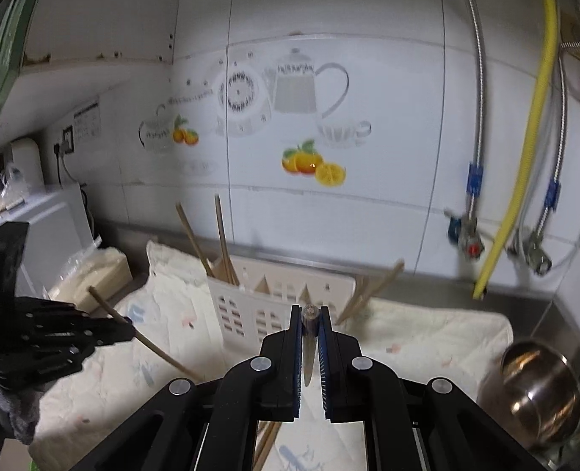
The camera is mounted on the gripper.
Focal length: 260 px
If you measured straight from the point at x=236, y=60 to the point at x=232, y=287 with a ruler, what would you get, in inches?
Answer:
13.7 inches.
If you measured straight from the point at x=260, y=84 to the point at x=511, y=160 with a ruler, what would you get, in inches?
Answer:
15.5 inches.
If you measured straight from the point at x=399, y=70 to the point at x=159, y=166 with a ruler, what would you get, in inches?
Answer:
18.5 inches.
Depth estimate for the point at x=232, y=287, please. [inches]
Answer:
12.4 inches.
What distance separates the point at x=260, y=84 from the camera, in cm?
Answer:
35.2 centimeters.
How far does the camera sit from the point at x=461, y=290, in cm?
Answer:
35.3 centimeters.
